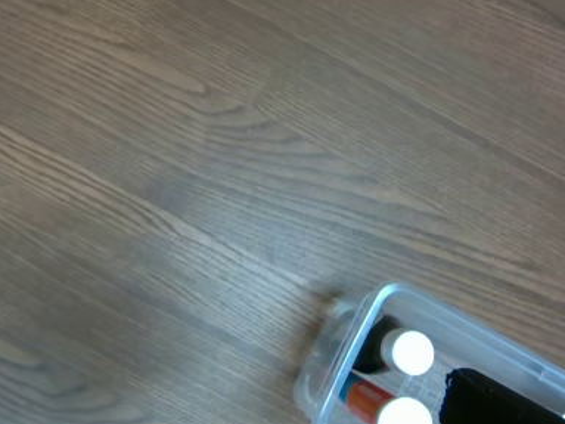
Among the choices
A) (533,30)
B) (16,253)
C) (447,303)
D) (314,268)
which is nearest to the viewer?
(16,253)

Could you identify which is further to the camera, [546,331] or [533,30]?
[533,30]

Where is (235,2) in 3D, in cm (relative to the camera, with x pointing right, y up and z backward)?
(-4.7, 20.3, -46.4)

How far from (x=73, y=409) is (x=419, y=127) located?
0.41 meters

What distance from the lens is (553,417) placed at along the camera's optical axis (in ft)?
0.26

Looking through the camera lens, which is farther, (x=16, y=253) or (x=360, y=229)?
(x=360, y=229)

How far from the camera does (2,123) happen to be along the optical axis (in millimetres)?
390

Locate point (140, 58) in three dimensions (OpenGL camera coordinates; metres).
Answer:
(-0.131, 0.142, -0.431)

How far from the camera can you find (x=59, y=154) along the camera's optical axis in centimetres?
40.0

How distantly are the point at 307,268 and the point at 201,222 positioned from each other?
0.347 feet

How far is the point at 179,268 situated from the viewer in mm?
415

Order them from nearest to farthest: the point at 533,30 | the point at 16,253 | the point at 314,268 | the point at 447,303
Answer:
1. the point at 16,253
2. the point at 314,268
3. the point at 447,303
4. the point at 533,30

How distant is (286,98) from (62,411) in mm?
343

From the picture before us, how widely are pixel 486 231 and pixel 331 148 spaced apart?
17.4 centimetres

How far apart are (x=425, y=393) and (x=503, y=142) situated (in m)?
0.26

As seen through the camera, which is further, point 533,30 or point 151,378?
point 533,30

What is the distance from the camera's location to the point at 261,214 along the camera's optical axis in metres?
0.44

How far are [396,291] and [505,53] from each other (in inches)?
12.57

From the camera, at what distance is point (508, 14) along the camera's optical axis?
1.777ft

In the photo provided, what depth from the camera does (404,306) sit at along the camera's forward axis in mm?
379

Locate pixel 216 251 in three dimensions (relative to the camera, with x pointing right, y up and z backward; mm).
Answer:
(-60, -36, -426)

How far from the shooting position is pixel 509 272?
501 millimetres

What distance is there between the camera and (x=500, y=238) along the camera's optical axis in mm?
503
